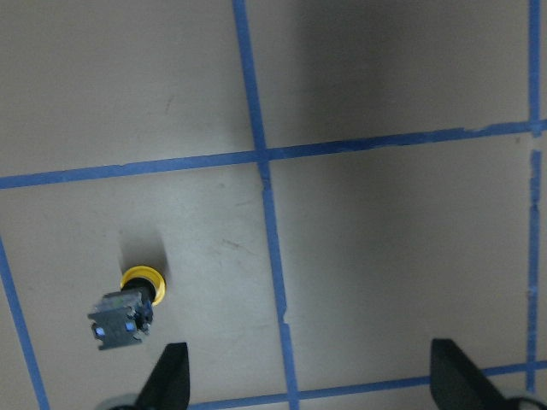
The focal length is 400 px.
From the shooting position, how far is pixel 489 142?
34.7 centimetres

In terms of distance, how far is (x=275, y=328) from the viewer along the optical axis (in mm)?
379

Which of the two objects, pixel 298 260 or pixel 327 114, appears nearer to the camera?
pixel 327 114

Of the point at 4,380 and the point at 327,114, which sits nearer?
the point at 327,114

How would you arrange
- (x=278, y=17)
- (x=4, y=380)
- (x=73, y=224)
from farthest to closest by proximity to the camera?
(x=4, y=380) > (x=73, y=224) > (x=278, y=17)

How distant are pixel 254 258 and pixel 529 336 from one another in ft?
0.94

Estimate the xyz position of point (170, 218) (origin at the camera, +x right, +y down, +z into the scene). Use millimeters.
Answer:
(-93, 10, 350)

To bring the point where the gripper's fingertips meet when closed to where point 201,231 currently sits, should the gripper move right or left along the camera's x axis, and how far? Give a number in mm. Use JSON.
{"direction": "left", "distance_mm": 79}

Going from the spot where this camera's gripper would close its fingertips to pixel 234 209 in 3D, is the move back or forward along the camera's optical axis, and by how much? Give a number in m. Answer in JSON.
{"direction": "forward", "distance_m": 0.191}

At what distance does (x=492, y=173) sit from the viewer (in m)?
0.35

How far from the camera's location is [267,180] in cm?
34.6

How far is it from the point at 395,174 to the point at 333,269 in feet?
0.34

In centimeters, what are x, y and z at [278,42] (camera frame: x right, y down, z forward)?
(0.2, -13.3, 32.1)

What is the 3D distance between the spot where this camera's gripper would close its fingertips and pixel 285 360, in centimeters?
24.5

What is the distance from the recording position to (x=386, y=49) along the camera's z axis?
1.069ft

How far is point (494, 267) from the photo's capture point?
37.5 cm

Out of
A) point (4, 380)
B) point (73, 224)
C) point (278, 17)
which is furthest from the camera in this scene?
point (4, 380)

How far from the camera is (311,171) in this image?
346 mm

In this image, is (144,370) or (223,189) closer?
(223,189)

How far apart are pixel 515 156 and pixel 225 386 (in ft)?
1.14

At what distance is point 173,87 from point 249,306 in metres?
0.21

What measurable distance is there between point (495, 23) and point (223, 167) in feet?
0.84

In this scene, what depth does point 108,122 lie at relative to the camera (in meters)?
0.33

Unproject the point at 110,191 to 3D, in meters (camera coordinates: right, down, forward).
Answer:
(-0.142, -0.013, 0.342)

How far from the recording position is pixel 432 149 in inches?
13.65

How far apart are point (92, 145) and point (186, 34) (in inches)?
4.74

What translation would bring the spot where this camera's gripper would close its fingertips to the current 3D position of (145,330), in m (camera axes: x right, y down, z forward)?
(-0.112, 0.038, 0.143)
